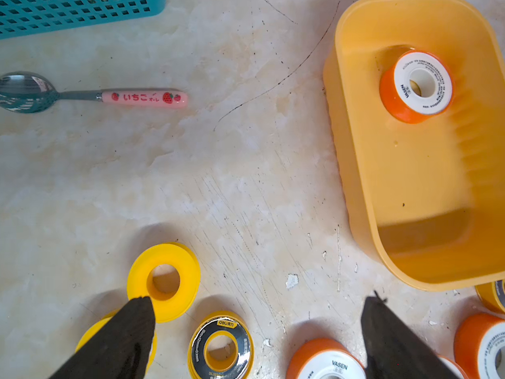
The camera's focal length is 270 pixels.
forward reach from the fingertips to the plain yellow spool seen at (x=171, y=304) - 8.5 centimetres
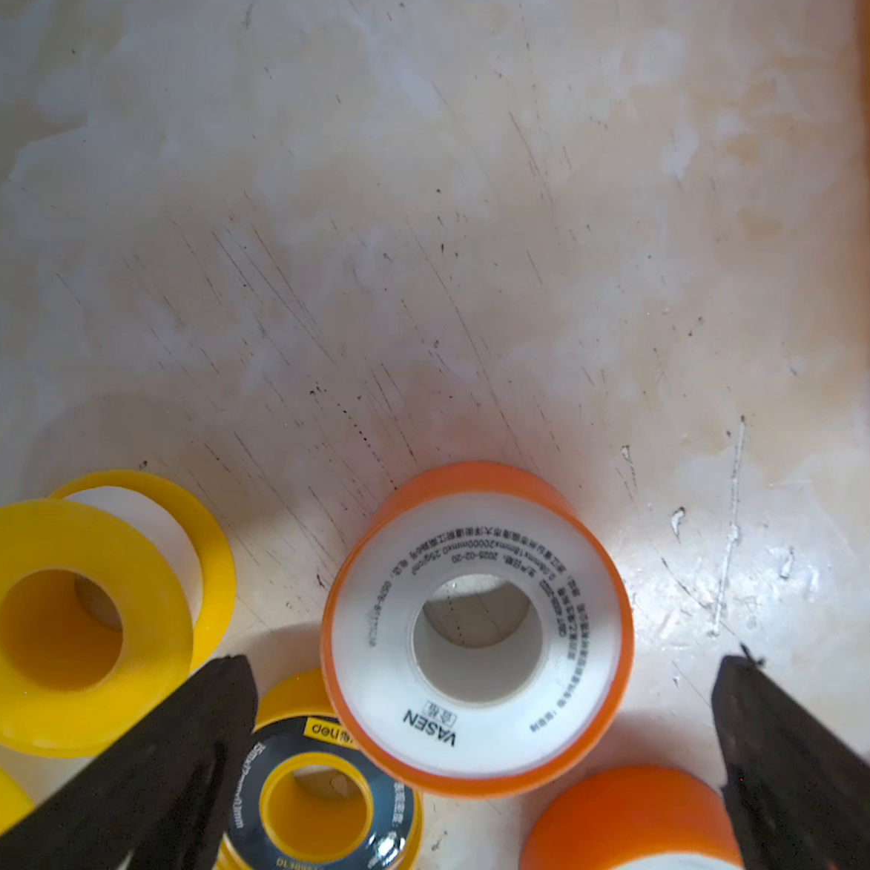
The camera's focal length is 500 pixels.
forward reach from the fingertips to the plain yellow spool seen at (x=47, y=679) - 1.2 centimetres
